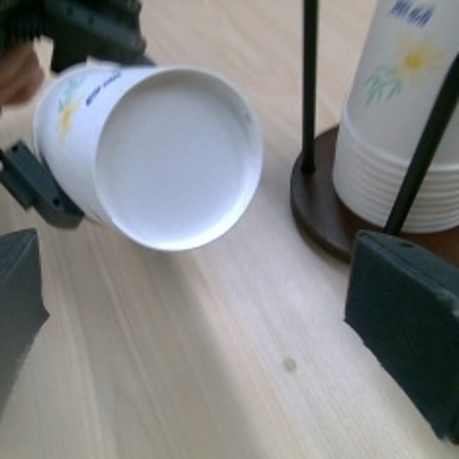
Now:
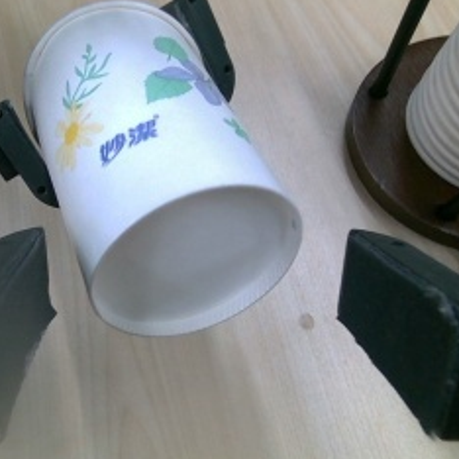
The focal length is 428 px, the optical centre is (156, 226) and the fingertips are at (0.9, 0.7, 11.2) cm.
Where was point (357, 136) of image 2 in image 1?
[299, 203]
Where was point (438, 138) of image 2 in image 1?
[357, 192]
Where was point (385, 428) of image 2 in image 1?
[380, 452]
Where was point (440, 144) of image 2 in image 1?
[360, 196]
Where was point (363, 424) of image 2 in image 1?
[360, 451]
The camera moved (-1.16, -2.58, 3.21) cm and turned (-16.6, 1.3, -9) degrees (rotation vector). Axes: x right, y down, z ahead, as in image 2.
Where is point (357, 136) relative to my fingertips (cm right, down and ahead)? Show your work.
Same point in image 1: (299, 203)
Lens distortion: small
With the camera's turn undone = (299, 203) rotated by (16.6, -1.3, 9) degrees = (307, 98)
Parallax in x = 307 − 357 = -50 px
Pixels from centre = 307 − 156 = 151 px
Depth = (focal length × move right − pixels from centre × move ahead) ÷ parallax = (428 × (-1.16) − 151 × 3.21) ÷ (-50) = (-496.48 − 484.71) ÷ (-50) = -981.19 ÷ (-50) = 19.6 cm
Right of the camera = (x − centre x) × depth ÷ focal length = (357 − 156) × 19.6 ÷ 428 = 9.2 cm
Down from the camera = (y − centre y) × depth ÷ focal length = (136 − 226) × 19.6 ÷ 428 = -4.1 cm
Offset = (right, down, depth) − fingertips = (9.2, -4.1, 19.6) − (0.9, 0.7, 11.2) = (8.3, -4.8, 8.4) cm
Between the fingers? no
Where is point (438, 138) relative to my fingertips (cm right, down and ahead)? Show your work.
Same point in image 1: (357, 192)
Lens distortion: small
With the camera's turn undone = (357, 192) rotated by (16.6, -1.3, 9) degrees = (369, 96)
Parallax in x = 369 − 438 = -69 px
Pixels from centre = 369 − 156 = 213 px
Depth = (focal length × move right − pixels from centre × move ahead) ÷ parallax = (428 × (-1.16) − 213 × 3.21) ÷ (-69) = (-496.48 − 683.73) ÷ (-69) = -1180.21 ÷ (-69) = 17.1 cm
Right of the camera ≈ 11.4 cm
Down from the camera ≈ -3.6 cm
Offset = (right, down, depth) − fingertips = (11.4, -3.6, 17.1) − (0.9, 0.7, 11.2) = (10.5, -4.3, 5.9) cm
Between the fingers? no
